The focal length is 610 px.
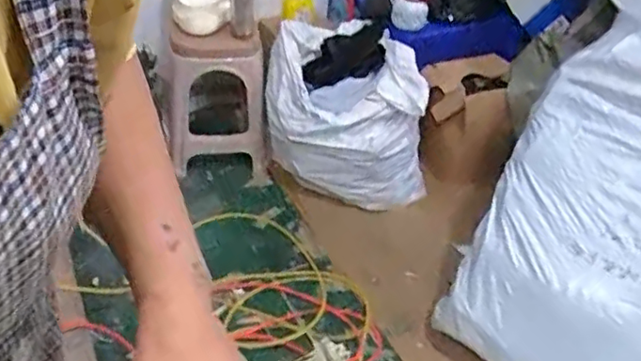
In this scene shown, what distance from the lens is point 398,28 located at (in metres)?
1.936

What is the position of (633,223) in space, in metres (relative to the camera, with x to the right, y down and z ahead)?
(0.669, 0.092, 1.311)

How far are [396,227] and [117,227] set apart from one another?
1.674 m

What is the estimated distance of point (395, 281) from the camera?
70.31 inches

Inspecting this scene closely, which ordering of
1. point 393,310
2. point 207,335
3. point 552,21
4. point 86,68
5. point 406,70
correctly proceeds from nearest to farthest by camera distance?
point 86,68 → point 207,335 → point 393,310 → point 406,70 → point 552,21

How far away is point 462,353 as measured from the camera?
1518 mm

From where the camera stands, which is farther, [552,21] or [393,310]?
[552,21]

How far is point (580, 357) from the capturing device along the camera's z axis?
1.357 metres

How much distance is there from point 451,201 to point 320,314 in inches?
23.20

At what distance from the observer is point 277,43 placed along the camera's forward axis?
1.816 m

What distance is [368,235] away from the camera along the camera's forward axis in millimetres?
1985

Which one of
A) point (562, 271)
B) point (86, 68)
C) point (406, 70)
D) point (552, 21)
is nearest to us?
point (86, 68)

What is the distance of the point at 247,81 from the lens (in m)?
1.937

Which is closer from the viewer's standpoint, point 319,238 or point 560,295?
point 560,295

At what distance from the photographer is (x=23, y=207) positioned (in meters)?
0.246

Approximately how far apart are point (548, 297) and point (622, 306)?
0.491 ft

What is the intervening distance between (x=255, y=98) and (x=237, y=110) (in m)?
0.086

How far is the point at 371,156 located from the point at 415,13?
0.475m

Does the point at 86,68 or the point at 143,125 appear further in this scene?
the point at 143,125

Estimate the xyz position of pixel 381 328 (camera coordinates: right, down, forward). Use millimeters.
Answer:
(158, 386, 1598)

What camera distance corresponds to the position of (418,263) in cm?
191.2

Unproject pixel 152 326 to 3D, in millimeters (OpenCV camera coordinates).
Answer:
(-102, 89, 373)

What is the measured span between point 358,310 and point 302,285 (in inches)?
7.25
